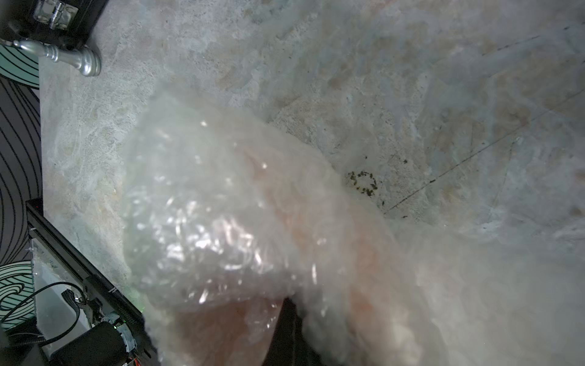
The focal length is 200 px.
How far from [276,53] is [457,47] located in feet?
0.373

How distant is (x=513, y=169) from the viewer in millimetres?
114

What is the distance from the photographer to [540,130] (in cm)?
10.7

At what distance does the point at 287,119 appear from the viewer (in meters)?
0.158

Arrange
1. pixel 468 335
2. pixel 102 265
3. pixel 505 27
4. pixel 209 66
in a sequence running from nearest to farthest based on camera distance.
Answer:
pixel 505 27
pixel 468 335
pixel 209 66
pixel 102 265

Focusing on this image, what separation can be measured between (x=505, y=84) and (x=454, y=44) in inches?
1.32

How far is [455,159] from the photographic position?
0.123m

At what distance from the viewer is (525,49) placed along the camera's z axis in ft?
0.344

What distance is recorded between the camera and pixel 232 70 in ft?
0.556

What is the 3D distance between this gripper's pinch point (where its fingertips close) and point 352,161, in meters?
0.090

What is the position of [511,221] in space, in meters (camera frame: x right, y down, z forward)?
(0.123, 0.021, 0.117)

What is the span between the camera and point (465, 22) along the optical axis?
112 millimetres

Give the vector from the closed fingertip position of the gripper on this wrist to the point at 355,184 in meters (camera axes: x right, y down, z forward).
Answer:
(0.041, -0.048, 0.052)

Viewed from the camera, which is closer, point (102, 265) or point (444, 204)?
point (444, 204)

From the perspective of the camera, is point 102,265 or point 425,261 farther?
point 102,265

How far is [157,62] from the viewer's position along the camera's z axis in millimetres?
198

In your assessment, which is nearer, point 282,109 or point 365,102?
point 365,102

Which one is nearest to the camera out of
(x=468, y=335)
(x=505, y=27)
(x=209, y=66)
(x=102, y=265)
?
(x=505, y=27)

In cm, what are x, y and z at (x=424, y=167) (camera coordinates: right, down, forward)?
(8.0, -0.8, 13.0)

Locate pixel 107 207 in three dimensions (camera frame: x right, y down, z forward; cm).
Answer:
(-25.1, 3.2, 27.1)

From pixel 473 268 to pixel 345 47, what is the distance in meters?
0.155

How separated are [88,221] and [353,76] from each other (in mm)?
394

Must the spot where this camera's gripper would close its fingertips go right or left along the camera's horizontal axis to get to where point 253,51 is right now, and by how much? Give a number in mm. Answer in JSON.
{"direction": "left", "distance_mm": 35}

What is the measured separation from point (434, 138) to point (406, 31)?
0.061 m

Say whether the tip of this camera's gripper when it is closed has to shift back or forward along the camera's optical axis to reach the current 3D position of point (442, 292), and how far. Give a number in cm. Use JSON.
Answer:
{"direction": "forward", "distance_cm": 3.8}

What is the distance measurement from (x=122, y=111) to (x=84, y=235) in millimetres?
208

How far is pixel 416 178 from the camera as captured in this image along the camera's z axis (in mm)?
132
